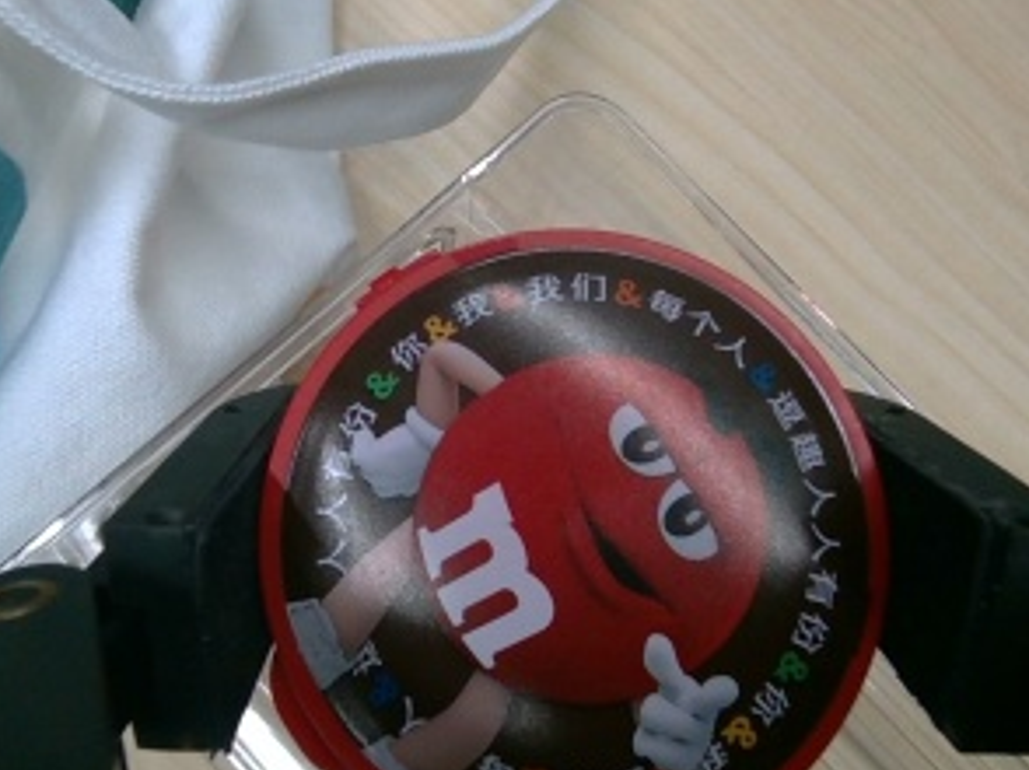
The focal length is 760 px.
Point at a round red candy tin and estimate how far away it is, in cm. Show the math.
Position in the image: (572, 526)
Edges: (267, 518), (883, 518)
Apparent size = 883 - 267 = 616 px
Physical size ≈ 6.0 cm
Distance = focal length * physical size / apparent size = 760 * 6.0 / 616 = 7.4 cm
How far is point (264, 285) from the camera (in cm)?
16.3
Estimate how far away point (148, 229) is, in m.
0.14
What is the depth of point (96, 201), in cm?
13.7
